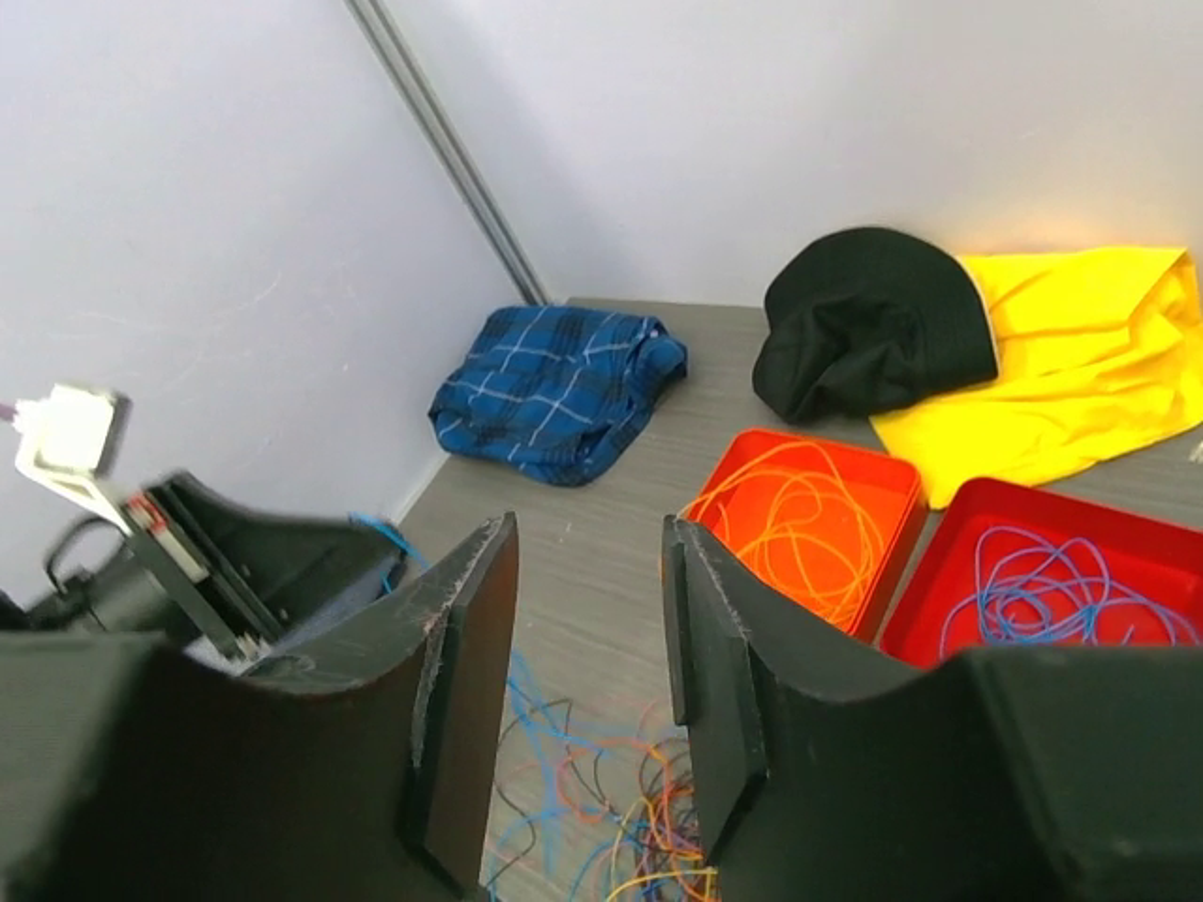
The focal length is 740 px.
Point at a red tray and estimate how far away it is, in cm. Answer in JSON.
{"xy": [1151, 555], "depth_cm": 55.0}
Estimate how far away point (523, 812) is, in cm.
62.9
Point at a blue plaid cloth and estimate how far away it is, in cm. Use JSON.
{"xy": [557, 386], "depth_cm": 92.5}
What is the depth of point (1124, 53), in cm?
53.2
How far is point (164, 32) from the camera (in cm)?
70.0
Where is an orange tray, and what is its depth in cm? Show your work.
Location: (779, 515)
Opposite edges: (721, 459), (904, 563)
Span in the image = sqrt((904 - 721)**2 + (563 - 459)**2) = 210 px
True span ~ 19.4 cm
Depth = focal length * true span / span in the image = 740 * 19.4 / 210 = 68.4 cm
